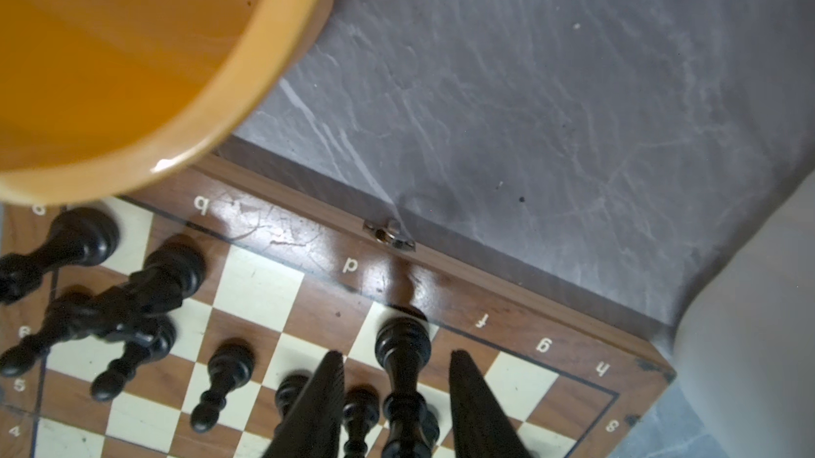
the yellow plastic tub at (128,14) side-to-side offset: 0.078 meters to the left
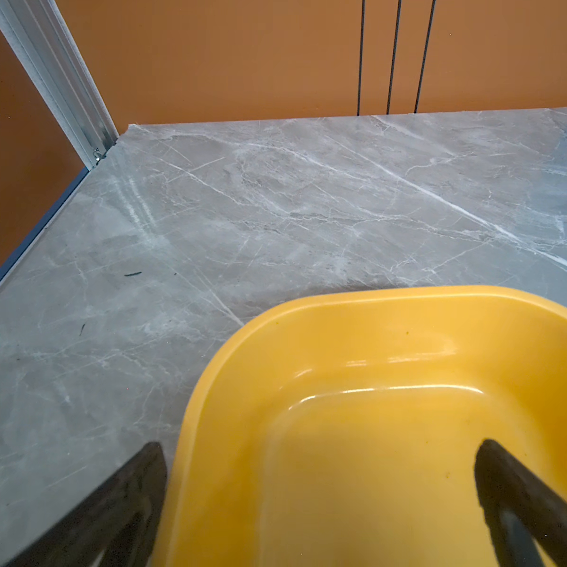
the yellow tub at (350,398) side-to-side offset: 0.017 meters to the right
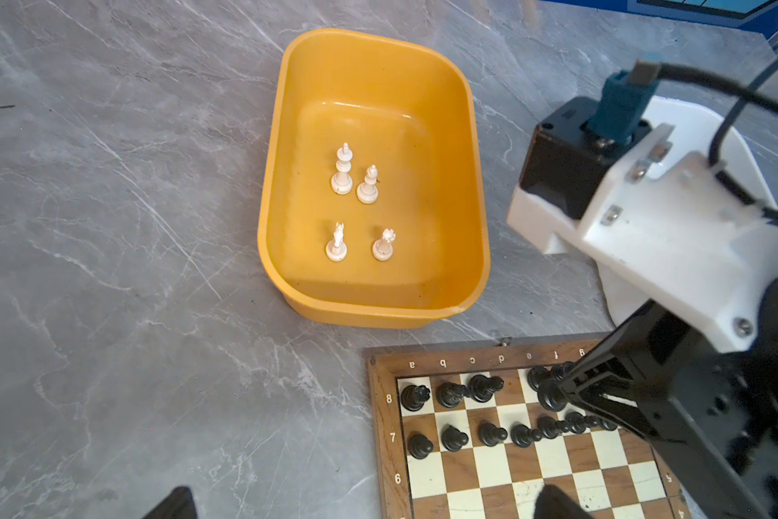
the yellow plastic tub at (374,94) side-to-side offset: 0.012 meters to the right
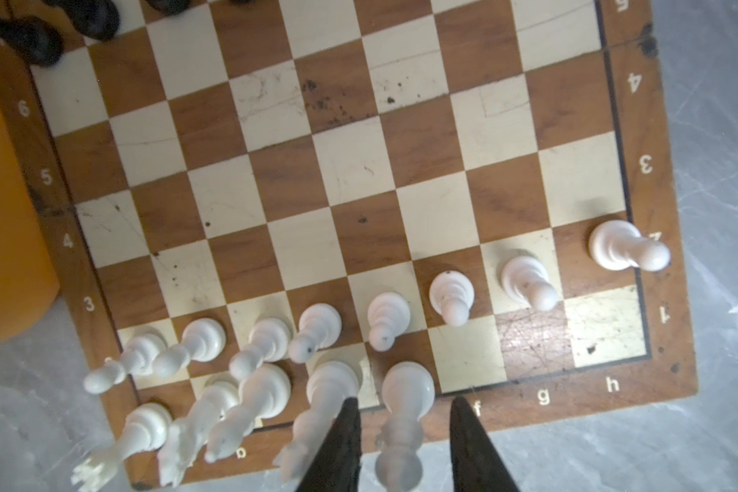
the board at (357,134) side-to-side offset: 0.016 meters to the left
